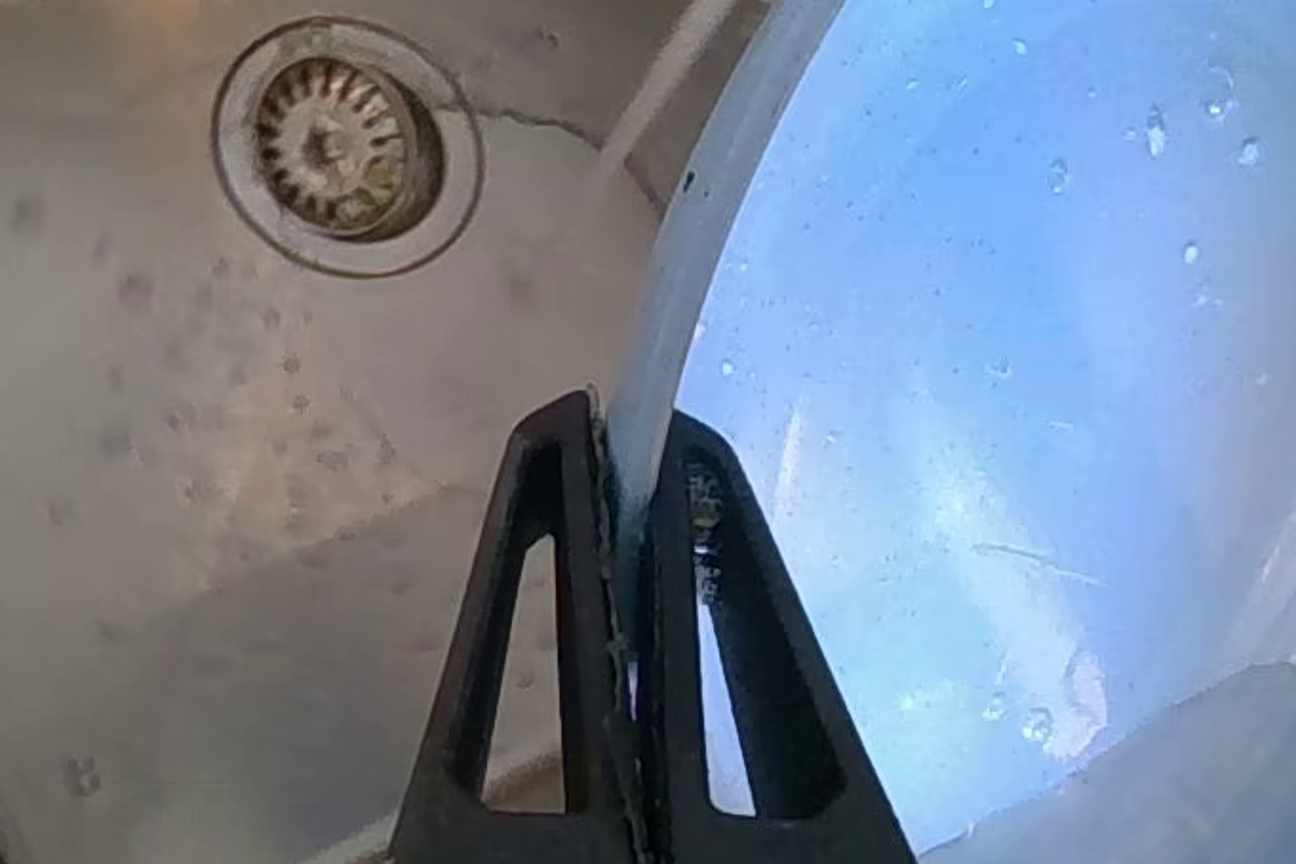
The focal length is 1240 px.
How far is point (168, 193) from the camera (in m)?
0.48
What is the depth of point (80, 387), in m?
0.46
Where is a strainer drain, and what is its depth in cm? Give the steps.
Location: (347, 145)
Edges: (248, 50), (444, 246)
Span in the image = √((444 - 248)² + (246 - 50)²) = 277 px
Actual span ≈ 11.3 cm
Distance from the camera = focal length × actual span / span in the image = 1240 × 11.3 / 277 = 50.6 cm
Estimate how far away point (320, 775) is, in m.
0.48
